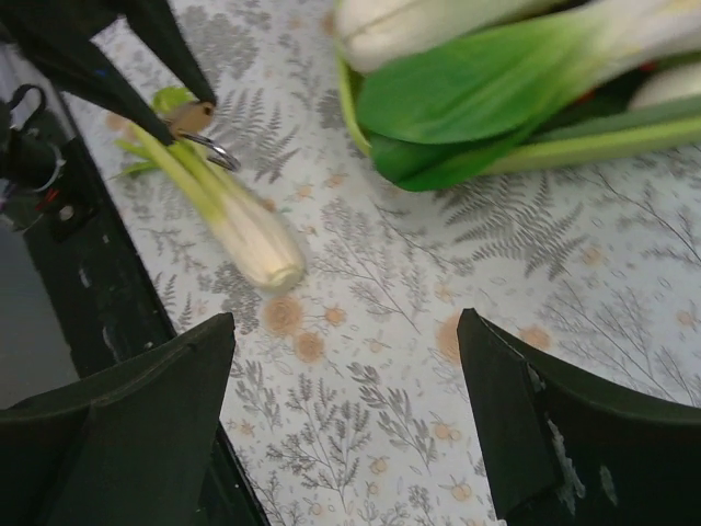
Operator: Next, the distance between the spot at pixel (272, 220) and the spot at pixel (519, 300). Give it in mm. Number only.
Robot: 234
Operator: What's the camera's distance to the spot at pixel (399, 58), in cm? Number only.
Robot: 30.4
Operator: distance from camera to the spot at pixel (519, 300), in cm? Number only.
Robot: 35.5
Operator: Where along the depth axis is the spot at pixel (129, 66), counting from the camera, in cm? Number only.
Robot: 55.8
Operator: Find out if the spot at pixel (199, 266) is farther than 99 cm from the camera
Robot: No.
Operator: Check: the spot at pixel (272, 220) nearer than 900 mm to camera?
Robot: Yes.
